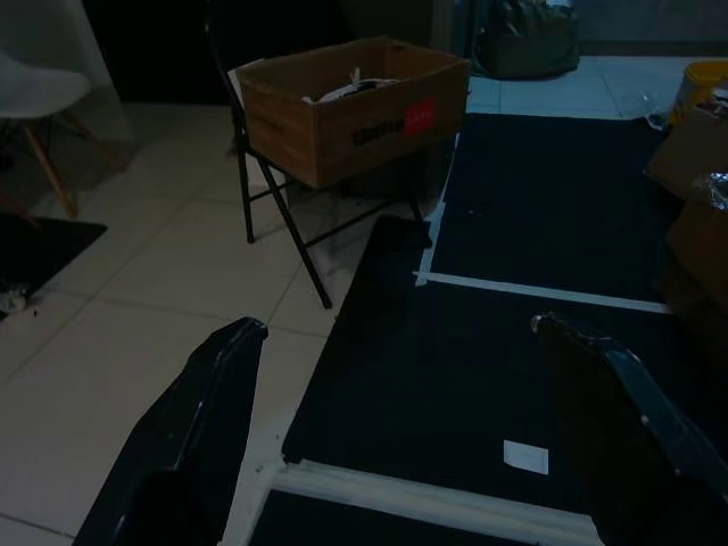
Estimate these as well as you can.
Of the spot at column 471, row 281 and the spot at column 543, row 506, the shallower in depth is the spot at column 543, row 506.
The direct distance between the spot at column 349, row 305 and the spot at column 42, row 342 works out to 81.7 centimeters.
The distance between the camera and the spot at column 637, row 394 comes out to 7.2 centimeters.
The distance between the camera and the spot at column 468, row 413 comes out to 100.3 centimeters.
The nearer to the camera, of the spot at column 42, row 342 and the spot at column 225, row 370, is the spot at column 225, row 370.
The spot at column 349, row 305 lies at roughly 125.5 centimeters from the camera.
